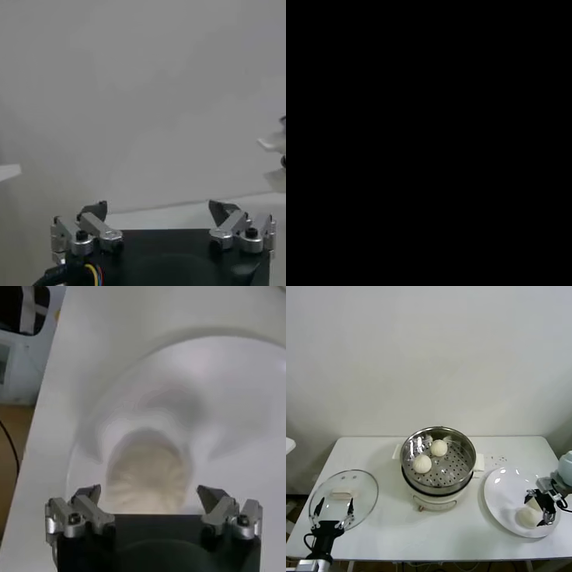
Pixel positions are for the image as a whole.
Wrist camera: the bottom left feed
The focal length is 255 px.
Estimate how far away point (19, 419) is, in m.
0.969
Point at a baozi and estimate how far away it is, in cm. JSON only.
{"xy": [147, 478], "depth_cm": 22.6}
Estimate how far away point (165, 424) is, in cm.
27.1
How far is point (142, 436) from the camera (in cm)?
27.0
